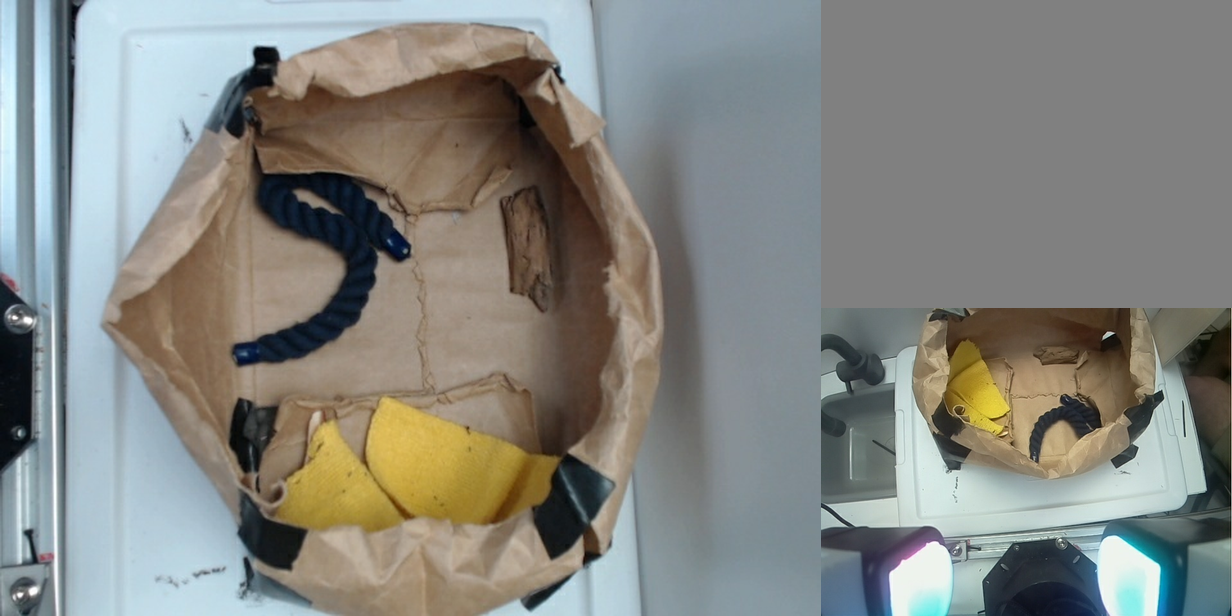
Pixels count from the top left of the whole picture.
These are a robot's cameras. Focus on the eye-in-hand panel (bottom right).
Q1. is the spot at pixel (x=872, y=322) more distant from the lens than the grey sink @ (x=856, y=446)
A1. no

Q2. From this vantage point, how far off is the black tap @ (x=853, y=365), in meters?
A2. It's 0.326 m away.

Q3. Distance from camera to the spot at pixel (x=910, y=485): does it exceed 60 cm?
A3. no

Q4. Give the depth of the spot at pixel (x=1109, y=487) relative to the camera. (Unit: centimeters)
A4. 29.5 cm.

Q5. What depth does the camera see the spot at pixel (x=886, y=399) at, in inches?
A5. Roughly 14.3 in from the viewpoint.

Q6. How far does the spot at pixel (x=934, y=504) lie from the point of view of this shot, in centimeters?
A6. 29.2 cm.

